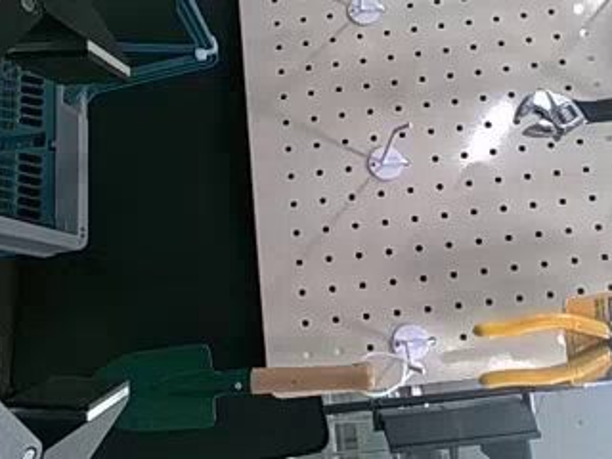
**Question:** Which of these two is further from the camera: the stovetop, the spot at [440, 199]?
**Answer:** not in the image

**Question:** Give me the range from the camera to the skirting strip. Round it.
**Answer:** no skirting strip in view

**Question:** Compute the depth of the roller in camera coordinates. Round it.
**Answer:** no roller in view

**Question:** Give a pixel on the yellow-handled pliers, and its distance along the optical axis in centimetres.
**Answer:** [586, 366], 29 cm

